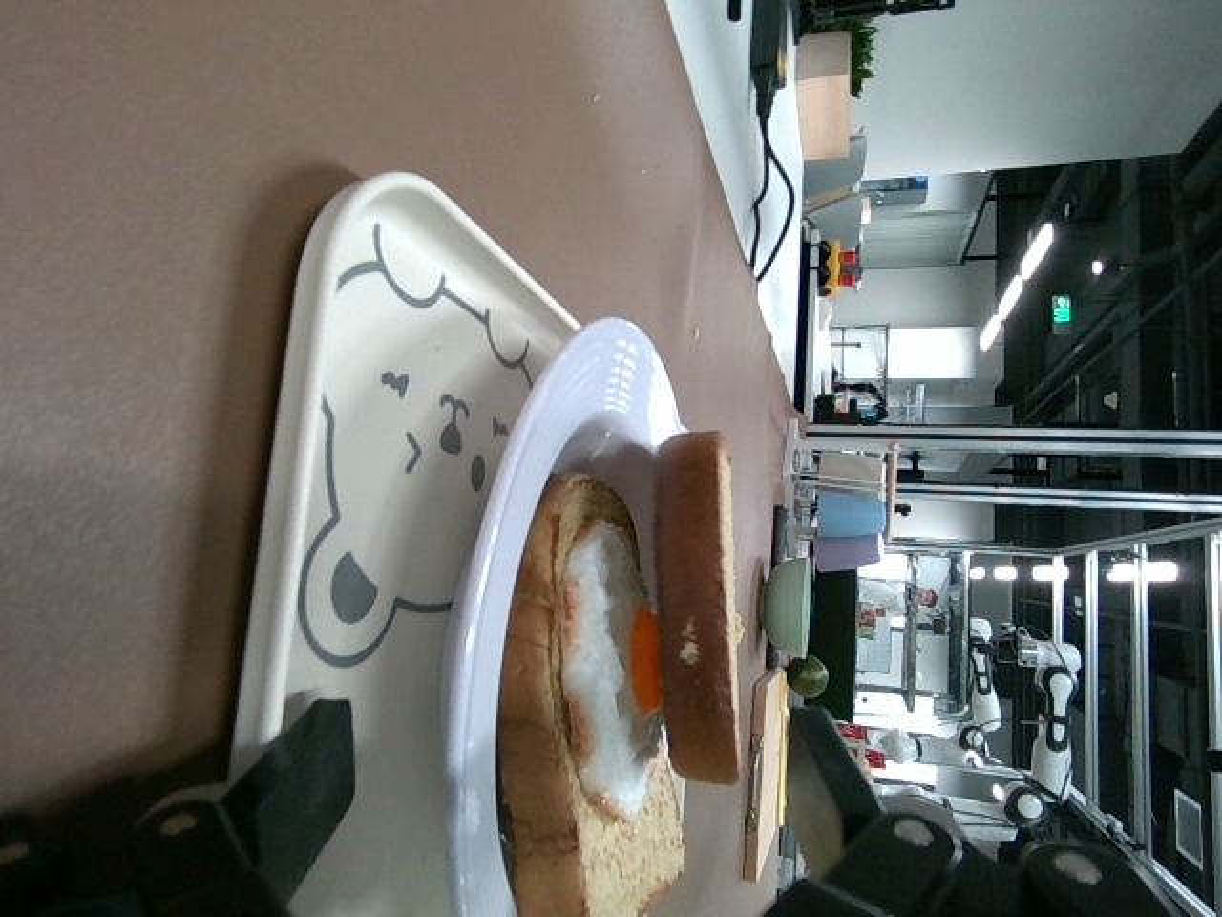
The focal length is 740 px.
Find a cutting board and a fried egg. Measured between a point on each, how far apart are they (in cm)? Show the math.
Cutting board: pixel (770, 696), depth ≈ 99.1 cm
Fried egg: pixel (608, 667), depth ≈ 20.5 cm
Offset across the image ≈ 32.7 cm
Depth offset = 99.1 − 20.5 = 78.6 cm
Distance = √(offset across the image² + depth offset²) = √(32.7² + 78.6²) = 85.1 cm
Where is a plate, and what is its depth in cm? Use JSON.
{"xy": [600, 411], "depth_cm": 22.6}
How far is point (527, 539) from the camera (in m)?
0.197
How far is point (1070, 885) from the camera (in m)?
0.092
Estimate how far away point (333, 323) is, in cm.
16.2
